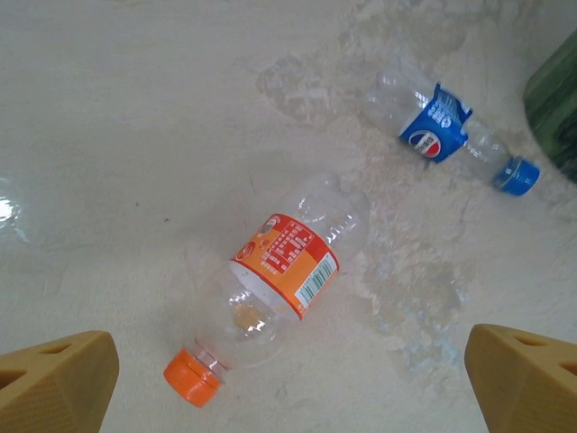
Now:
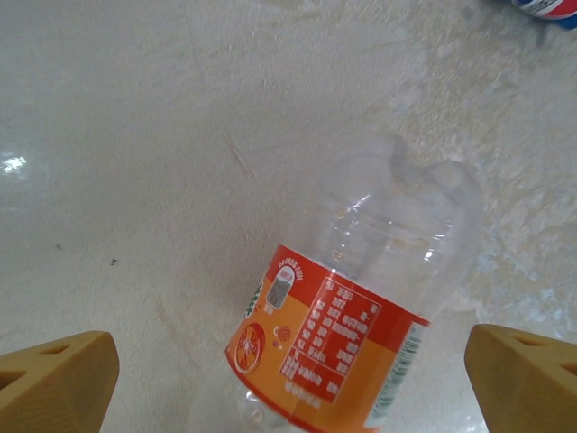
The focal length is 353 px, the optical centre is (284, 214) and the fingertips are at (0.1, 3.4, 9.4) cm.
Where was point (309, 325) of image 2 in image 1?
[279, 239]
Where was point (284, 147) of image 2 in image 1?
[280, 184]
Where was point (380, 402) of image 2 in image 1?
[304, 286]
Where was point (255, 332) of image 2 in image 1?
[250, 245]
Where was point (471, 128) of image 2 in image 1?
[383, 200]
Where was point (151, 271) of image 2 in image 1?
[187, 230]
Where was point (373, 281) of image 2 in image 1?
[313, 227]
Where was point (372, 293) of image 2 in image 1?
[311, 230]
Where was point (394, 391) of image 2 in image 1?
[312, 287]
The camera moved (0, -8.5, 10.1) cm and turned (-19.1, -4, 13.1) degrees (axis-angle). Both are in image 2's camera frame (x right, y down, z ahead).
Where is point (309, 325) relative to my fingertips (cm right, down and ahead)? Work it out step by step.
Match in image 1: (279, 239)
Lens distortion: small
Corrected for the turn = (279, 239) rotated by (19.1, 4, -13.1) degrees = (296, 118)
Shift in y = 118 - 325 = -207 px
Pixels from centre = 118 - 214 = -96 px
Depth = (focal length · move down - pixels from centre · move ahead) / shift = (353 · (-8.5) - (-96) · 10.1) / (-207) = (-3000.5 - (-969.6)) / (-207) = -2030.9 / (-207) = 9.8 cm
Right of the camera = (x - centre x) · depth / focal length = (309 - 284) · 9.8 / 353 = 0.7 cm
Down from the camera = (y - centre y) · depth / focal length = (325 - 214) · 9.8 / 353 = 3.1 cm
From the fingertips = (right, down, depth) - fingertips = (0.7, 3.1, 9.8) - (0.1, 3.4, 9.4) = (0.6, -0.3, 0.4) cm
Between the fingers? maybe
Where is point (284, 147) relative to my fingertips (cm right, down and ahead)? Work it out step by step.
Match in image 1: (280, 184)
Lens distortion: small
Corrected for the turn = (280, 184) rotated by (19.1, 4, -13.1) degrees = (284, 57)
Shift in y = 57 - 147 = -90 px
Pixels from centre = 57 - 214 = -157 px
Depth = (focal length · move down - pixels from centre · move ahead) / shift = (353 · (-8.5) - (-157) · 10.1) / (-90) = (-3000.5 - (-1585.7)) / (-90) = -1414.8 / (-90) = 15.7 cm
Right of the camera = (x - centre x) · depth / focal length = (284 - 284) · 15.7 / 353 = 0.0 cm
Down from the camera = (y - centre y) · depth / focal length = (147 - 214) · 15.7 / 353 = -3.0 cm
From the fingertips = (right, down, depth) - fingertips = (0.0, -3.0, 15.7) - (0.1, 3.4, 9.4) = (-0.1, -6.4, 6.3) cm
Between the fingers? no
